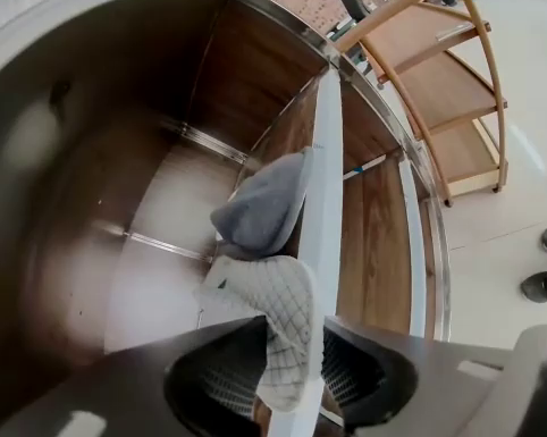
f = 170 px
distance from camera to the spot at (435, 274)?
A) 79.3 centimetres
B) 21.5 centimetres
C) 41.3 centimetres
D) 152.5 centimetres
C)
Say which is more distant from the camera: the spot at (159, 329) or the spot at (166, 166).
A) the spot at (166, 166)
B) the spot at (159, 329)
A)
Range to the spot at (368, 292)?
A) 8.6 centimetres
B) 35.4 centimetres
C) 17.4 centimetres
B)
